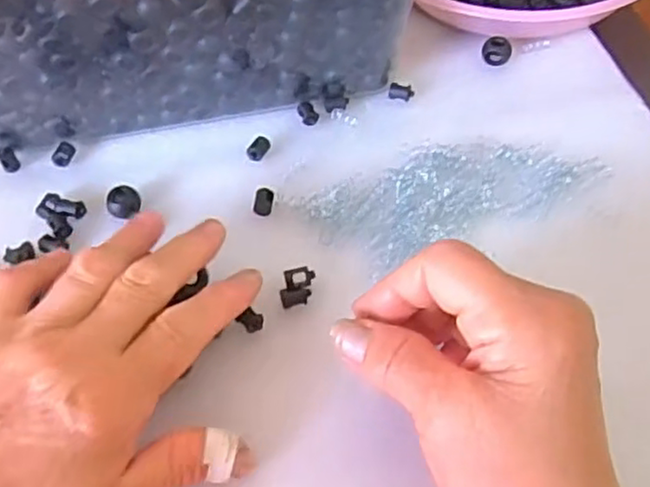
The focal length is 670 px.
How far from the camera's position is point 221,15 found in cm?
33.8

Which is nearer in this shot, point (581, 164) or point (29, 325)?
point (29, 325)

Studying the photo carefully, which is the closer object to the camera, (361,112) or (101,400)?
(101,400)

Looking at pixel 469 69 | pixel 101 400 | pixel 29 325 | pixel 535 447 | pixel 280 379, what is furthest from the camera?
pixel 469 69

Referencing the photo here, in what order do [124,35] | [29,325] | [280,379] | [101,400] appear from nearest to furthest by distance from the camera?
[101,400] < [29,325] < [280,379] < [124,35]

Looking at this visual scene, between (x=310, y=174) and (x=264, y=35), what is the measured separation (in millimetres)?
78

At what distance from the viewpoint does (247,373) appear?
30.2 cm

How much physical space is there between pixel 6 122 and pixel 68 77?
5.3 centimetres

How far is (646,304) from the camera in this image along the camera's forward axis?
0.977 feet

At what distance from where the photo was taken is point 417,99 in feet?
1.324

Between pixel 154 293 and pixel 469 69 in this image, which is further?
pixel 469 69

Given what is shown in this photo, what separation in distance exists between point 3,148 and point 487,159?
0.899ft

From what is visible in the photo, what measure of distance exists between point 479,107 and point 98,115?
0.221m

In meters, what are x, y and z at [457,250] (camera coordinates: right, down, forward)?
(0.047, 0.003, 0.238)

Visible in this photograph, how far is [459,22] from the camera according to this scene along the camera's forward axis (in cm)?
43.1

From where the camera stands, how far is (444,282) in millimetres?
233

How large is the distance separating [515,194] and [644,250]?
2.67 inches

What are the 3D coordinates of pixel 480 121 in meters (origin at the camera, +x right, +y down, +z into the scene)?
(0.089, -0.070, 0.385)

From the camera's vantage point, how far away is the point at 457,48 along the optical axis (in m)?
0.435

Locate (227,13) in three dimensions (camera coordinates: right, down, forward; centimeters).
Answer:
(-4.9, -11.5, 33.9)

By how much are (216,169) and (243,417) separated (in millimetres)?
151

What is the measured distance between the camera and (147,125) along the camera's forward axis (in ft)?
1.332

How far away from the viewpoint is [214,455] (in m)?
0.262
